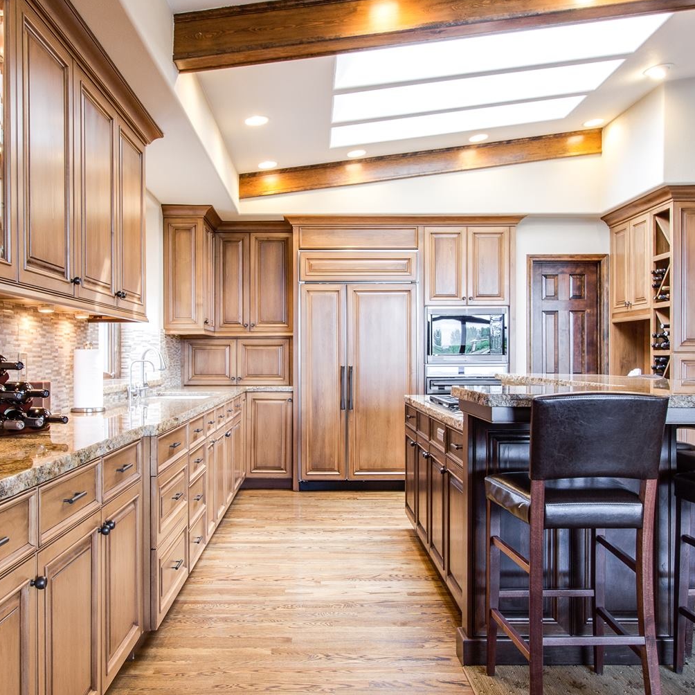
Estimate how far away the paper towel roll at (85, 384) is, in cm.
306.2
